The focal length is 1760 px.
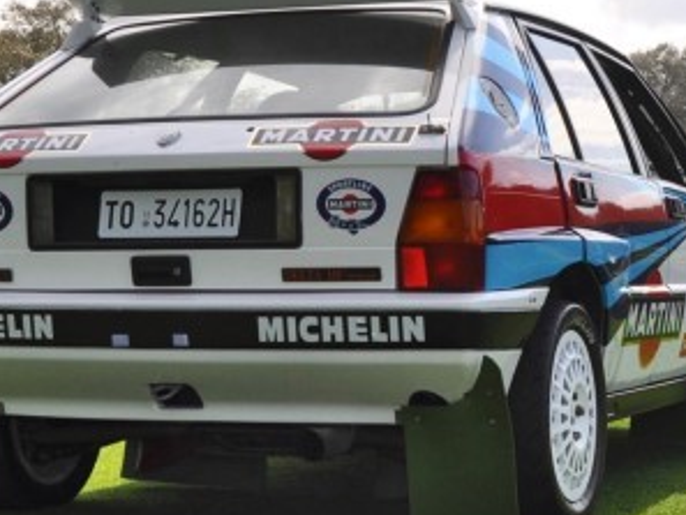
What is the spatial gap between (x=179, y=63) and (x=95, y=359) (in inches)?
47.7

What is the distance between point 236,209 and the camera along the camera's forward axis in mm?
5507

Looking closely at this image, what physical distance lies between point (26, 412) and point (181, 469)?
0.87m

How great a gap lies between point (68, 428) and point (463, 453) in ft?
4.76

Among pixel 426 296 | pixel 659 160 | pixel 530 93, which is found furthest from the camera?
pixel 659 160

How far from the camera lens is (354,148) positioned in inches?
211

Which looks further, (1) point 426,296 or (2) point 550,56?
(2) point 550,56

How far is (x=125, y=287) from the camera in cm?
562

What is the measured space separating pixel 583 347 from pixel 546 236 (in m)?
0.58

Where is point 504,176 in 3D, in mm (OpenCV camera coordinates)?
(516, -258, 5614)

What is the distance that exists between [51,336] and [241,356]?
2.12ft

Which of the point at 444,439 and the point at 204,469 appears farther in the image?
the point at 204,469

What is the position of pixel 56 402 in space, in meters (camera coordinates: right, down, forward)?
(-0.96, 0.49, 5.93)

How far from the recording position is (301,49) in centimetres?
615

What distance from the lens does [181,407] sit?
18.9ft

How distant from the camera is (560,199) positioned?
6158 mm

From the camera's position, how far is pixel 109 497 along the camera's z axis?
7.33 metres

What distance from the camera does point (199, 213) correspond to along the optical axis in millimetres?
5547

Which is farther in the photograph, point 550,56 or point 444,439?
point 550,56

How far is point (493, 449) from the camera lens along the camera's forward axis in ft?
18.4

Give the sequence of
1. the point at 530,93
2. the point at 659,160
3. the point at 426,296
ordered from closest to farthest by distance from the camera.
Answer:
the point at 426,296 → the point at 530,93 → the point at 659,160

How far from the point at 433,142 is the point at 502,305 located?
0.55 metres

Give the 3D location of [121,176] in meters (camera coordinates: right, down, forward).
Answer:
(-0.71, -0.26, 5.63)
